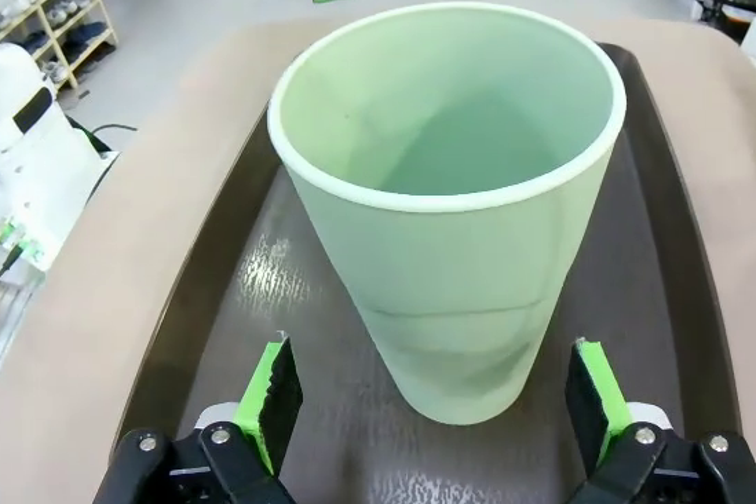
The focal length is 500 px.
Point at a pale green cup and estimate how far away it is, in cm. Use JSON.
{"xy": [448, 200], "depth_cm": 9.6}
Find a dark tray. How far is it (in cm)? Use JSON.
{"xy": [215, 282], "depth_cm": 27.2}
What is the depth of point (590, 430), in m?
0.108
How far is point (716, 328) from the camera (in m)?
0.211
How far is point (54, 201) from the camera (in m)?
0.454
